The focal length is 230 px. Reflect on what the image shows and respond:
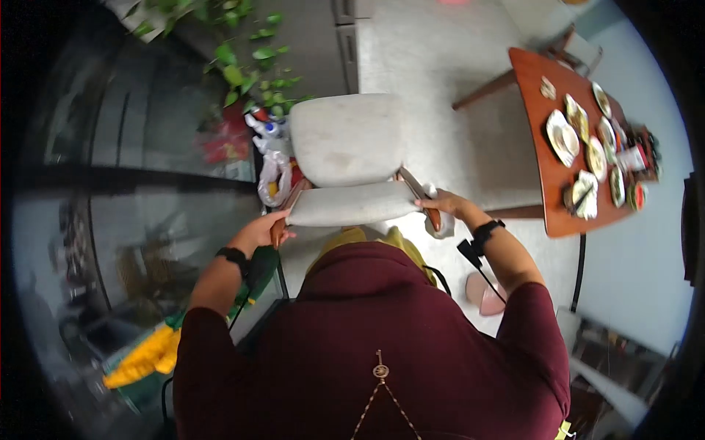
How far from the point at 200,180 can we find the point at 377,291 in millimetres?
1036

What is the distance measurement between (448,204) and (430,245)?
89.8 cm

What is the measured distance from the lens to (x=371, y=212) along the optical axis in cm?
58.7

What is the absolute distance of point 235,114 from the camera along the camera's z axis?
1054mm

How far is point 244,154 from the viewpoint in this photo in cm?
122.1

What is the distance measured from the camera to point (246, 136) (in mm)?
1158

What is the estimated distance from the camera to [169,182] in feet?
3.00

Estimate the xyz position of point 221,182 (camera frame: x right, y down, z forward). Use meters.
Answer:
(-0.676, -0.237, 0.967)

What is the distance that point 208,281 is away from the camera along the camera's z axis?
0.31m

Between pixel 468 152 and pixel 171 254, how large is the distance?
2.13 m

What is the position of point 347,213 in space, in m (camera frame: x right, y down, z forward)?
(-0.023, -0.040, 0.586)

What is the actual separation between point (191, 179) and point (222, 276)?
873 millimetres

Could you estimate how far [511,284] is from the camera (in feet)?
1.05

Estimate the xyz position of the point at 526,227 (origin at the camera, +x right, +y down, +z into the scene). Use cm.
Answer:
(130.6, -1.7, 136.3)

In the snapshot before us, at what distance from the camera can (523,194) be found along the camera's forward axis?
126.6 cm

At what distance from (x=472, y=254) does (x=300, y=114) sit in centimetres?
83.3

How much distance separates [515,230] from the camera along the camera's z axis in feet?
4.62
